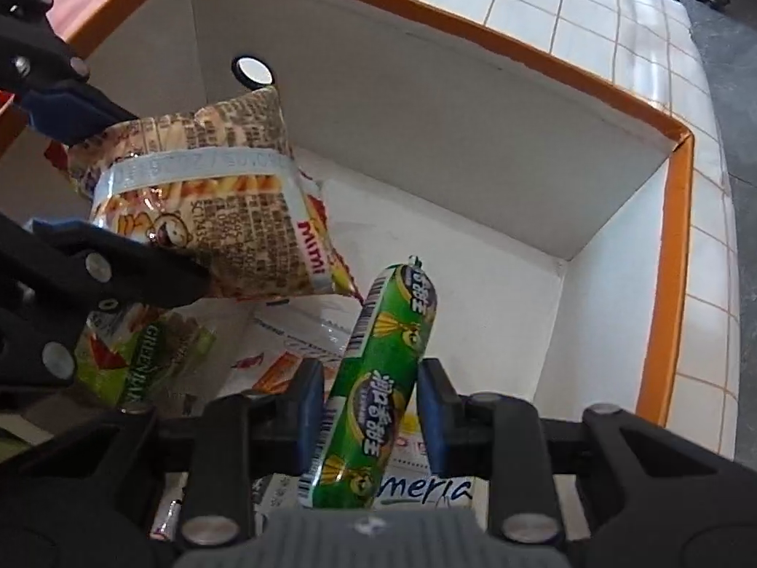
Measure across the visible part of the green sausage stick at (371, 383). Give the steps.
Physical span ≈ 2.1 cm
Endpoints: (337, 372), (410, 397)
Span in pixels = √((410 - 337)² + (397 - 372)²) = 77 px
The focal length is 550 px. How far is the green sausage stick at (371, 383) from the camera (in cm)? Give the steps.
Distance = focal length · physical span / span in pixels = 550 · 2.1 / 77 = 15.0 cm
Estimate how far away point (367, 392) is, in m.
0.138
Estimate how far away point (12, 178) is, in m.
0.154
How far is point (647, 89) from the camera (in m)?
0.328
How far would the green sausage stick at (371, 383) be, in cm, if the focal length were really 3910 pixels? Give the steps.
Distance = focal length · physical span / span in pixels = 3910 · 2.1 / 77 = 106.6 cm
